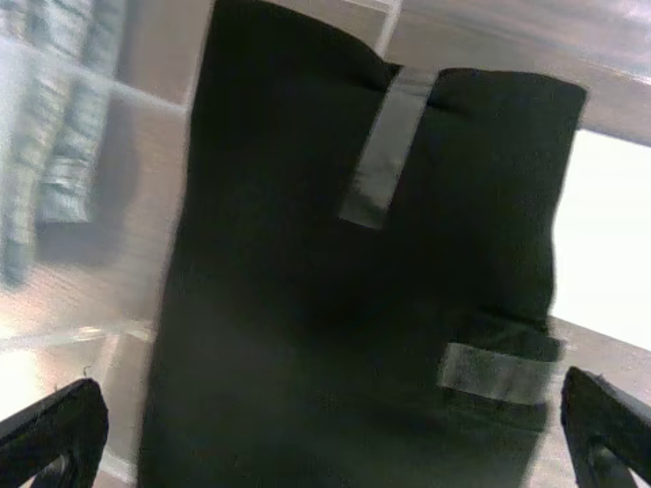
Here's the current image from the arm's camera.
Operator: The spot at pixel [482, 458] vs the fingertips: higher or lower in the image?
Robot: lower
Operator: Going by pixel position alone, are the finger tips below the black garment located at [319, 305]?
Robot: yes
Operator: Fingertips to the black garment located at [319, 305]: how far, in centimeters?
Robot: 3.6 centimetres
